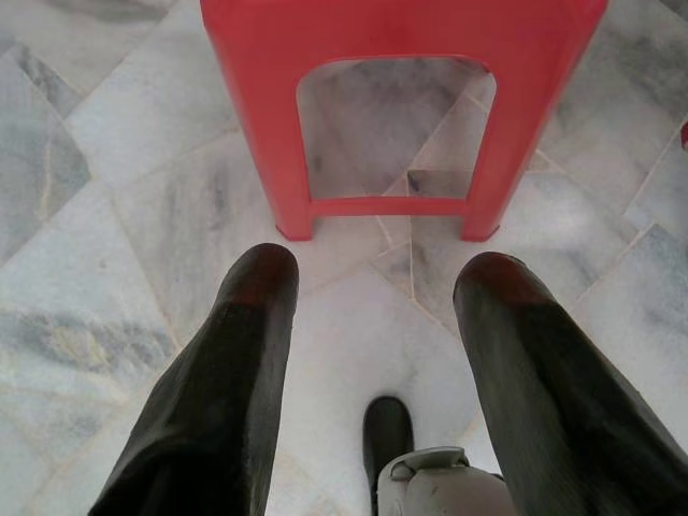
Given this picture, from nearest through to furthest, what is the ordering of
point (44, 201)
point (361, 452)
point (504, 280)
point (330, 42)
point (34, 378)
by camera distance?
1. point (504, 280)
2. point (330, 42)
3. point (361, 452)
4. point (34, 378)
5. point (44, 201)

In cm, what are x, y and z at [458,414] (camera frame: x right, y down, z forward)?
(16.0, 22.2, 62.9)

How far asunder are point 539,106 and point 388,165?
1.233 feet

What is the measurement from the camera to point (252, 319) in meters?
0.072

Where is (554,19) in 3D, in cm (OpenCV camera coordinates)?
(12.8, -14.9, 26.9)

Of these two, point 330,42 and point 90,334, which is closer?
point 330,42

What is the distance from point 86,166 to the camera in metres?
0.765

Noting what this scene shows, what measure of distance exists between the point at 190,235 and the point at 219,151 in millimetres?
154

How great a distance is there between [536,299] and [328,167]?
2.203 ft

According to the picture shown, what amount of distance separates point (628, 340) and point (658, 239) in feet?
0.544

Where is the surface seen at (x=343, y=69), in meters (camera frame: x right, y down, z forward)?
(-0.006, -0.332, 0.763)

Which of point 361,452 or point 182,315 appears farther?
point 182,315

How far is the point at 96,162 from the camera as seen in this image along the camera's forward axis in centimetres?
76.5

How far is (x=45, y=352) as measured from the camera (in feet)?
2.290

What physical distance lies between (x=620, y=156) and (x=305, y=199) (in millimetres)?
524

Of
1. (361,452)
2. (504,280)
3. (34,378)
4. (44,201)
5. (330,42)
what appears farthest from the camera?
(44,201)

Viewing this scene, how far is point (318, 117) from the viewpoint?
745 millimetres

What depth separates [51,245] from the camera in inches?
29.02

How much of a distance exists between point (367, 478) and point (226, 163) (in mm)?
540

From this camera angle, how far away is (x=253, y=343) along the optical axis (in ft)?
0.220

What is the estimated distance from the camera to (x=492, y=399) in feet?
0.275

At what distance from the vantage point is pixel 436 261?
0.680 metres
